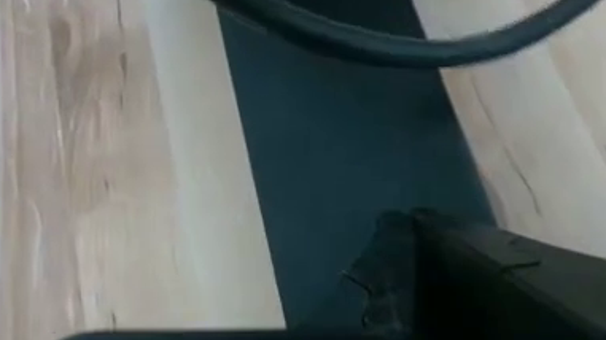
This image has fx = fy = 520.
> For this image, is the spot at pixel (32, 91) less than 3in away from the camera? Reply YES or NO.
NO
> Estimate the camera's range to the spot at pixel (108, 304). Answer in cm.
About 17.5cm
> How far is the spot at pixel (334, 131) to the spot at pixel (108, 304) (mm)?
About 98mm
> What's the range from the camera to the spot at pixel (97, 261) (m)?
About 0.179m
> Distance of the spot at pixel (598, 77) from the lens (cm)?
About 13.8cm
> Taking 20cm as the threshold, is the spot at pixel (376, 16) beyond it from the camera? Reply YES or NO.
NO
